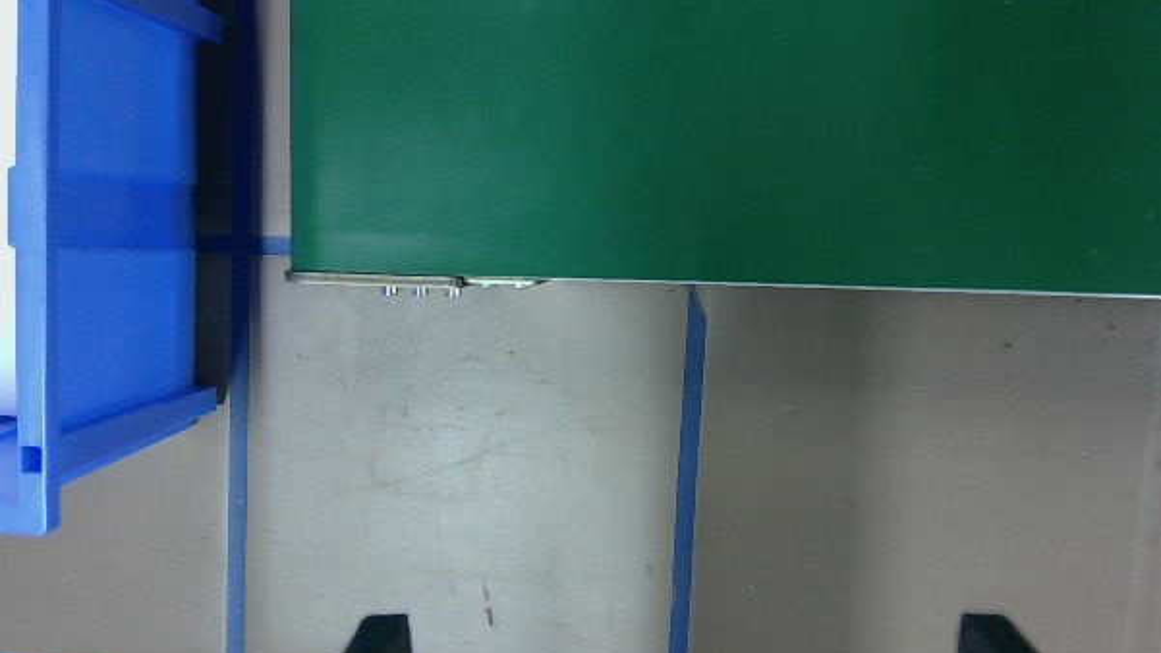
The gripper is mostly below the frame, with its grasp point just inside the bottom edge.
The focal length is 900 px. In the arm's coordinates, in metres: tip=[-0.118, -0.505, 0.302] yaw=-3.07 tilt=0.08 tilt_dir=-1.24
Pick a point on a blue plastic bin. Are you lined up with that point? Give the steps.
Blue plastic bin: at (113, 22)
Spot straight below the gripper: (664, 398)
Gap right in the picture ≈ -0.228 m
Gap up in the picture ≈ 0.176 m
Picture right, in the arm's axes = (cos(yaw), sin(yaw)) = (cos(-3.07), sin(-3.07)) = (-0.997, -0.072)
Picture up, in the arm's axes = (-sin(yaw), cos(yaw)) = (0.072, -0.997)
Move = gap right × picture right + gap up × picture up = -0.228 × (-0.997, -0.072) + 0.176 × (0.072, -0.997) = (0.240, -0.159) m
New position = tip + move = (-0.118, -0.505) + (0.240, -0.159) = (0.122, -0.664) m
Distance to move = √(0.240² + (-0.159)²) = 0.288 m
Lined up (within 0.02 m)? 0.288 ≥ 0.02, so no
